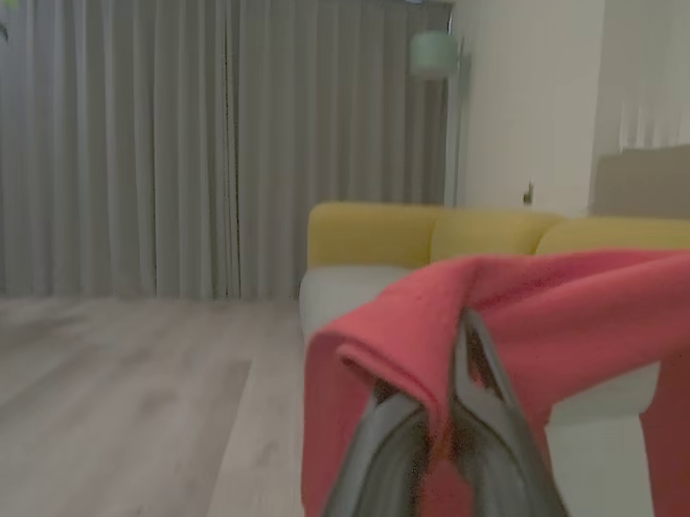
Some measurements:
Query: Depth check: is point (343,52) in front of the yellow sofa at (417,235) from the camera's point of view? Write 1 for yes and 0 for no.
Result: 0
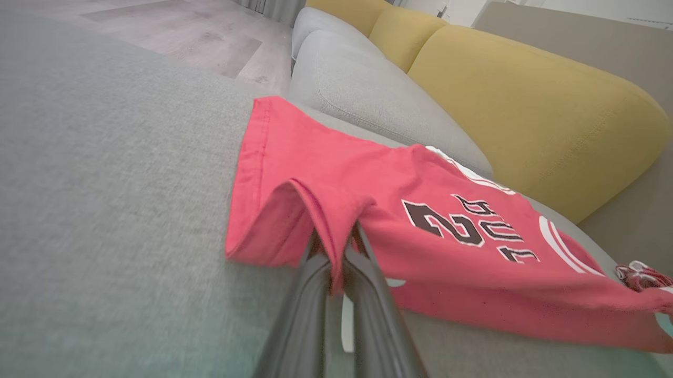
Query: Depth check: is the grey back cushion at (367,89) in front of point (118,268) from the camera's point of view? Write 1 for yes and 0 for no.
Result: 0
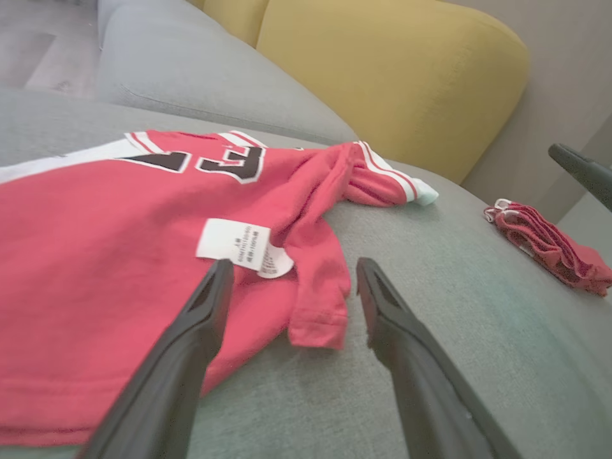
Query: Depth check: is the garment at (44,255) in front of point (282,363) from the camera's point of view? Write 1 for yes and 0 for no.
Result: 1
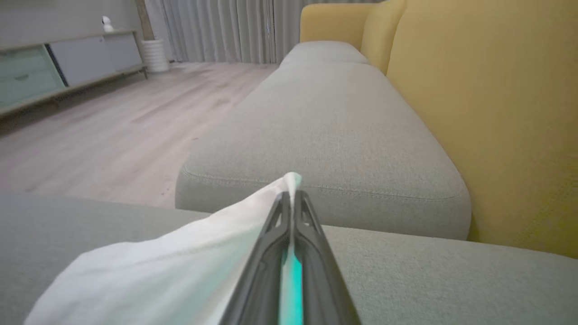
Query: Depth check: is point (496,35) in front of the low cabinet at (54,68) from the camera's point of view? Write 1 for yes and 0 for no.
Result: 1
